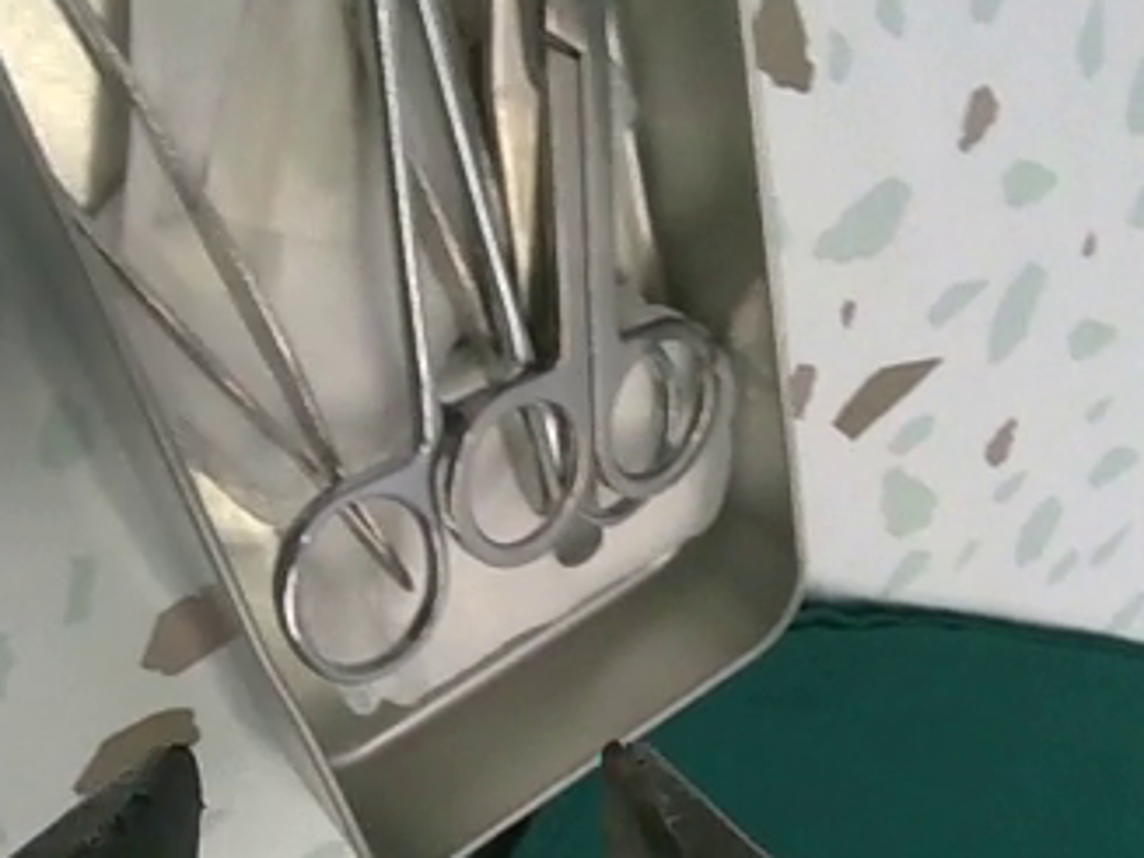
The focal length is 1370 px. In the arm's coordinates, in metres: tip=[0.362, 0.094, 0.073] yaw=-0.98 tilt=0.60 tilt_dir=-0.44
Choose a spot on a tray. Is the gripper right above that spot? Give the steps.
Tray: at (428, 775)
Where the gripper would land: (210, 537)
Error right in the image ≈ 0.031 m
Error up in the image ≈ -0.051 m
Image right, in the arm's axes = (cos(yaw), sin(yaw)) = (cos(-0.98), sin(-0.98)) = (0.557, -0.830)
Image up, in the arm's axes = (-sin(yaw), cos(yaw)) = (0.830, 0.557)
Move = error right * image right + error up * image up = 0.031 * (0.557, -0.830) + (-0.051) * (0.830, 0.557) = (-0.025, -0.054) m
Goal = tip + move = (0.362, 0.094) + (-0.025, -0.054) = (0.337, 0.040) m
Distance to move = sqrt((-0.025)^2 + (-0.054)^2) = 0.060 m
Lined up (within 0.02 m)? 0.060 >= 0.02, so no
